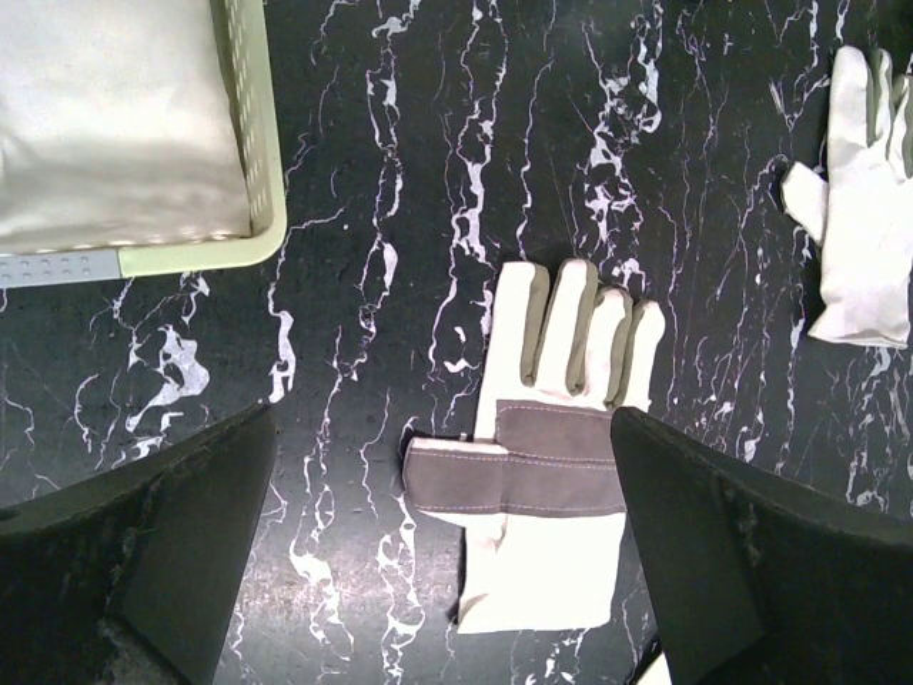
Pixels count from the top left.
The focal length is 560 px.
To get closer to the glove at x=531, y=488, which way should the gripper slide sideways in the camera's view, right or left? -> right
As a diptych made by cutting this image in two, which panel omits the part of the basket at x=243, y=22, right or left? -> right
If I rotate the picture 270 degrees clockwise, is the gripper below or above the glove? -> below
